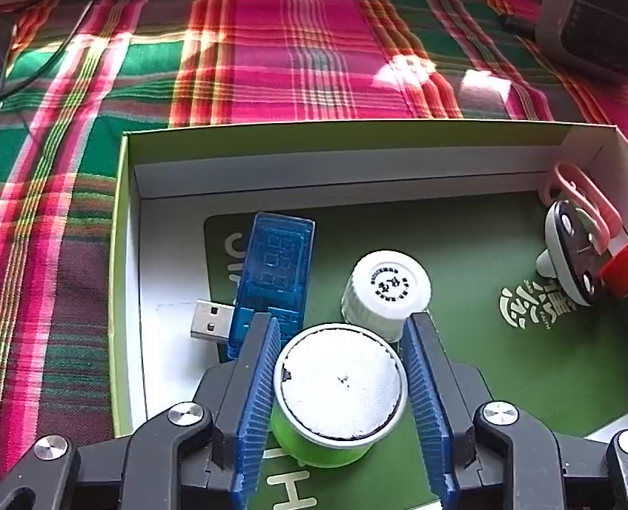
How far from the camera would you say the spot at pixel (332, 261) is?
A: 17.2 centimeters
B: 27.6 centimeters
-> A
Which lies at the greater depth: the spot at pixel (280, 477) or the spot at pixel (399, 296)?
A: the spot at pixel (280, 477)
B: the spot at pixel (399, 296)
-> B
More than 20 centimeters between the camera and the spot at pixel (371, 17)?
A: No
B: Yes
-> B
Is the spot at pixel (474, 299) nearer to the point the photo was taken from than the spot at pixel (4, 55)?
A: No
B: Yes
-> B
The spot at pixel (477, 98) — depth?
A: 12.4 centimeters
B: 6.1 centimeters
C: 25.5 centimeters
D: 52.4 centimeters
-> C
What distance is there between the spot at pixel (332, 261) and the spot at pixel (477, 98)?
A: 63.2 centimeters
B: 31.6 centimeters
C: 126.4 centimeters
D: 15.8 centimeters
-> D
